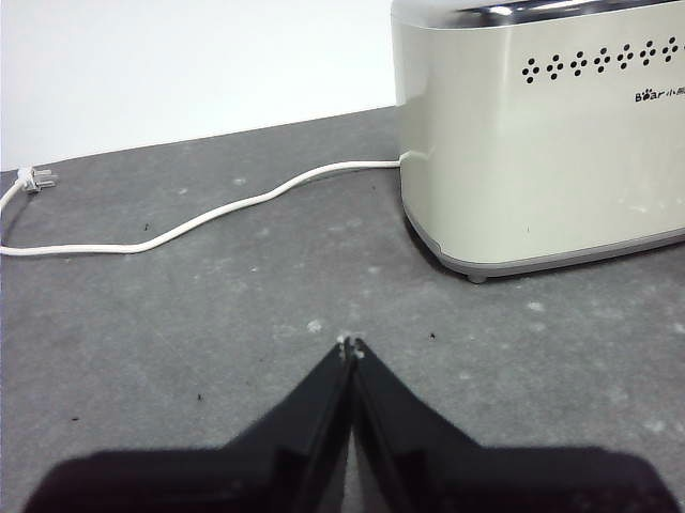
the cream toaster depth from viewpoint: 27.5 cm
